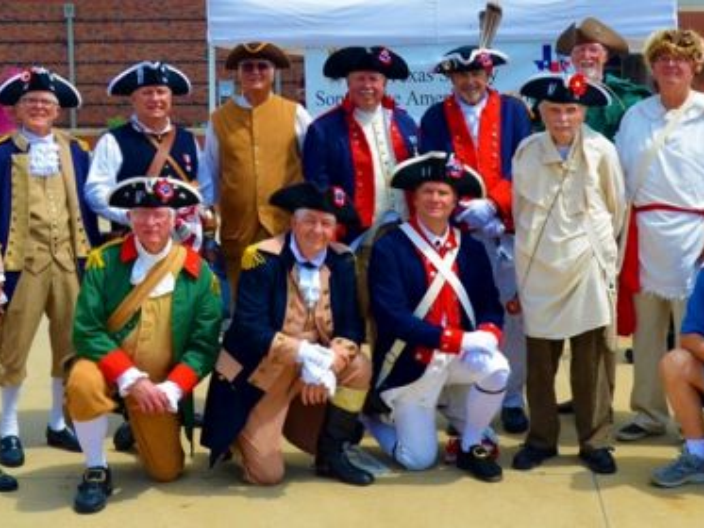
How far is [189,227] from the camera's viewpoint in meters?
5.23

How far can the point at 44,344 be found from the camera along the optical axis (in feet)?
26.1

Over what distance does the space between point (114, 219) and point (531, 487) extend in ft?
7.22

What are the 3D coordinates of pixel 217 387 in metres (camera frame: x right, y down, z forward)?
(-0.57, 0.53, 4.91)

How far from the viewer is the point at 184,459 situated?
16.2ft

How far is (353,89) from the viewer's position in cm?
544

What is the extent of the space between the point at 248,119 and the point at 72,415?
175cm

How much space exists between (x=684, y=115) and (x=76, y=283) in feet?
9.43

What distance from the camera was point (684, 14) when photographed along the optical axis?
17.7 m

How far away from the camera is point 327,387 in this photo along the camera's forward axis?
4659mm

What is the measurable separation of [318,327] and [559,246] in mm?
1081

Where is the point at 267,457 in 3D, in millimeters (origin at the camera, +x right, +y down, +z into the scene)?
(-355, 811, 4797)

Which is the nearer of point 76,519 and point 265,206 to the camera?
point 76,519

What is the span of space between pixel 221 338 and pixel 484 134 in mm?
1570

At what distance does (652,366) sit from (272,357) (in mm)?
1834

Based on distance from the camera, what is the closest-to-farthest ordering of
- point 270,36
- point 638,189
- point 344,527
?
point 344,527, point 638,189, point 270,36

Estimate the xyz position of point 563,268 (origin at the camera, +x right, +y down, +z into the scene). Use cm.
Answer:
(89, 2, 476)

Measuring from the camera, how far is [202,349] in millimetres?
4794

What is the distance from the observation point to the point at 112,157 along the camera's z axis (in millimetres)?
5287

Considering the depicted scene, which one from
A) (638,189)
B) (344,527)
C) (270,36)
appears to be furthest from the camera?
(270,36)

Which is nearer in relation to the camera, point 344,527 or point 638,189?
point 344,527

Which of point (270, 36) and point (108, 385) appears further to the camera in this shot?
point (270, 36)

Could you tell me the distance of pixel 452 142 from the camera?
542 centimetres
